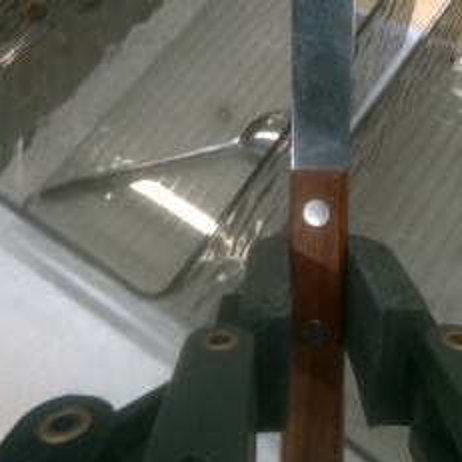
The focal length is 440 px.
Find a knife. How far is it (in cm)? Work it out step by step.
Position in the image: (321, 151)
Opposite edges: (288, 239), (346, 240)
Apparent size = √((346 - 288)² + (240 - 239)²) = 58 px
Actual size ≈ 1.1 cm
Distance from the camera = focal length · actual size / apparent size = 440 · 1.1 / 58 = 8.3 cm
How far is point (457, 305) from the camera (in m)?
0.24
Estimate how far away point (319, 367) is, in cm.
8.5
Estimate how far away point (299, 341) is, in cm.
8.5
